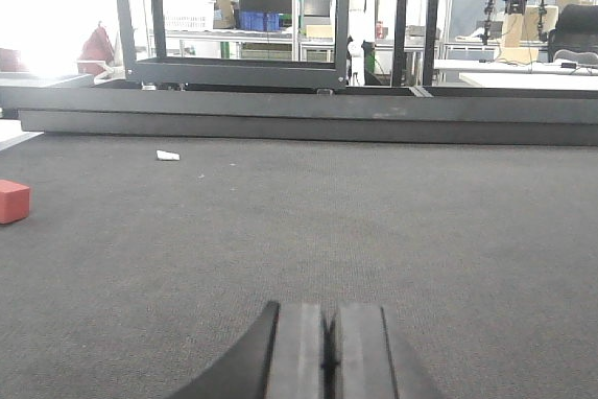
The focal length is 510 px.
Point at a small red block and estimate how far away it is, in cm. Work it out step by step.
Position in the image: (13, 195)
Endpoints: (13, 182), (13, 221)
Size in the image = 221 − 182 = 39 px
True size ≈ 4.3 cm
Depth = focal length × true size / size in the image = 510 × 4.3 / 39 = 56.2 cm
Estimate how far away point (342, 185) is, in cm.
69.0
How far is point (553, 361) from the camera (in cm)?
34.4
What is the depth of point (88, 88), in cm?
89.2
